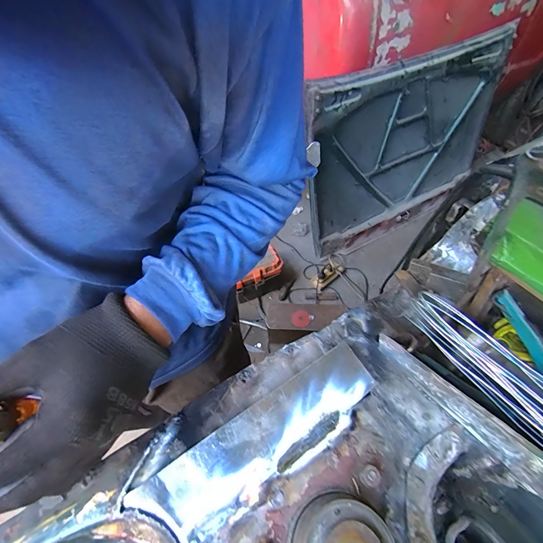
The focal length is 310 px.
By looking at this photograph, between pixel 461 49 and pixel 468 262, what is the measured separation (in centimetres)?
145.5

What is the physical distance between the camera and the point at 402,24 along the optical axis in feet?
3.90

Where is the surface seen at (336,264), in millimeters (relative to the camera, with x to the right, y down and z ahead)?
(360, -40, 1692)

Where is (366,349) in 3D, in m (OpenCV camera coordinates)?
(0.108, 0.089, 0.350)

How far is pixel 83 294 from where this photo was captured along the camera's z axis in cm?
26.9

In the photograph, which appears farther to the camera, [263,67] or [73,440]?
[263,67]

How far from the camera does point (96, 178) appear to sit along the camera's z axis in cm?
19.1

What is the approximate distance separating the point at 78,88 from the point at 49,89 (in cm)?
1.3

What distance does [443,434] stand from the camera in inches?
11.49

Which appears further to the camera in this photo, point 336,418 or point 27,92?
point 336,418

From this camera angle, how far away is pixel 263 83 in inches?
8.95

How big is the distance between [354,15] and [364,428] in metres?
1.39

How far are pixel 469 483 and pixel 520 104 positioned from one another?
249.4 centimetres

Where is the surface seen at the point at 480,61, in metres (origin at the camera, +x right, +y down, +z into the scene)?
(0.999, -1.003, 1.465)

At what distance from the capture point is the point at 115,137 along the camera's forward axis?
18.3 centimetres

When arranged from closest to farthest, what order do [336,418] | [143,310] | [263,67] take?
[263,67] < [143,310] < [336,418]

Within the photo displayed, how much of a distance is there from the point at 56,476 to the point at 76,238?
15.7 cm

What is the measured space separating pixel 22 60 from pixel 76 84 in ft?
0.07

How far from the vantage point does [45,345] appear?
208mm

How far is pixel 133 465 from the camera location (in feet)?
0.81

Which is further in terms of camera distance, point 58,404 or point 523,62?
point 523,62

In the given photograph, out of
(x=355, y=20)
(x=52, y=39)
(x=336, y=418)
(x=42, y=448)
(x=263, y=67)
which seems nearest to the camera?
(x=52, y=39)

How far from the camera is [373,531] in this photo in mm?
209
